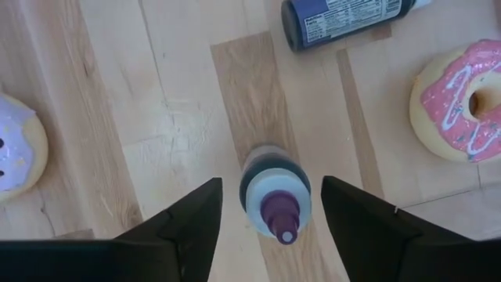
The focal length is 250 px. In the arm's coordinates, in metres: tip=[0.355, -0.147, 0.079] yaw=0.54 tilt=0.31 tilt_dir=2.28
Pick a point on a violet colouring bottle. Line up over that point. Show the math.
Violet colouring bottle: at (273, 192)
Spot straight below the gripper: (275, 187)
Gap right in the picture ≈ -0.001 m
Gap up in the picture ≈ 0.000 m
Picture right, in the arm's axes = (cos(yaw), sin(yaw)) = (cos(0.54), sin(0.54)) = (0.858, 0.514)
Picture up, in the arm's axes = (-sin(yaw), cos(yaw)) = (-0.514, 0.858)
Move = gap right · picture right + gap up · picture up = -0.001 · (0.858, 0.514) + 0.000 · (-0.514, 0.858) = (-0.001, -0.001) m
Target = tip + move = (0.355, -0.147) + (-0.001, -0.001) = (0.354, -0.148) m
Length of the move = √((-0.001)² + (-0.001)²) = 0.001 m
Lined up to begin with (within 0.02 m)? 0.001 < 0.02, so yes
